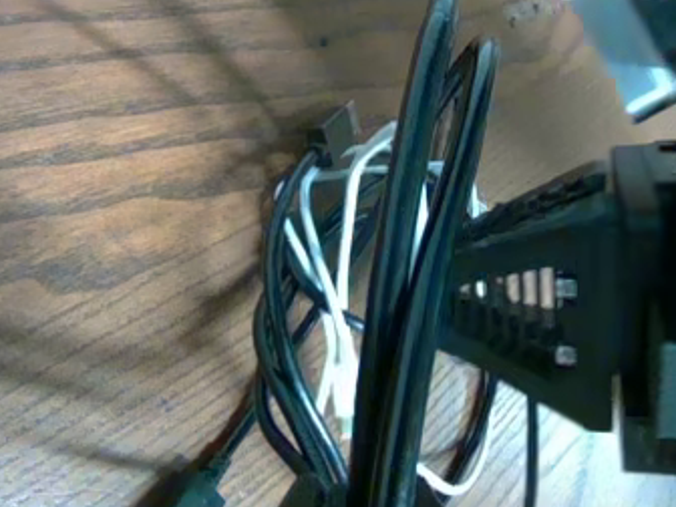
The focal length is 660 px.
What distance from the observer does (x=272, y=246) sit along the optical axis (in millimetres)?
206

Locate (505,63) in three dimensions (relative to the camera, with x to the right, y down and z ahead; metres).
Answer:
(0.097, -0.109, 0.376)

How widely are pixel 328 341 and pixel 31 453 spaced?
0.09 meters

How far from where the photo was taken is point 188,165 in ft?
0.69

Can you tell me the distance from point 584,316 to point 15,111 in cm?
15.7

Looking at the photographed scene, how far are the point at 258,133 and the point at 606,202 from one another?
0.397ft

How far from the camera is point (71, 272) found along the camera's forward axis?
17.6 cm

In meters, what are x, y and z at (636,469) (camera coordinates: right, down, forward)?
(0.075, 0.054, 0.159)

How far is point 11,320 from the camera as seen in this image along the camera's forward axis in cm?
16.3

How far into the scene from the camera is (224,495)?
192 mm

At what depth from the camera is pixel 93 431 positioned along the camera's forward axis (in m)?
0.17

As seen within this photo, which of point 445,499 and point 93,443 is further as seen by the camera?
point 445,499

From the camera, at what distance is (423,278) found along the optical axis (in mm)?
81

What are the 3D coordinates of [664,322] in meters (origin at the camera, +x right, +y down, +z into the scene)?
(0.074, 0.016, 0.144)

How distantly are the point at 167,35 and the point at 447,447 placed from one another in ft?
0.62

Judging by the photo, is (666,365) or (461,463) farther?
(461,463)

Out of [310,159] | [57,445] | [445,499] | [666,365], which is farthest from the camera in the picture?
[445,499]

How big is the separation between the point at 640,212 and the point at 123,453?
147 mm

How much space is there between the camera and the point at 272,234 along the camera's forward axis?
0.21 meters

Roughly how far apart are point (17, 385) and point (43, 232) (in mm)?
40

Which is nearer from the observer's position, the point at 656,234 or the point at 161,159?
the point at 656,234

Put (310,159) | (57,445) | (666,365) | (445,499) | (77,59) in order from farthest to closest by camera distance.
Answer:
(445,499)
(310,159)
(77,59)
(57,445)
(666,365)

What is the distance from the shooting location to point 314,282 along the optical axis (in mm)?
210
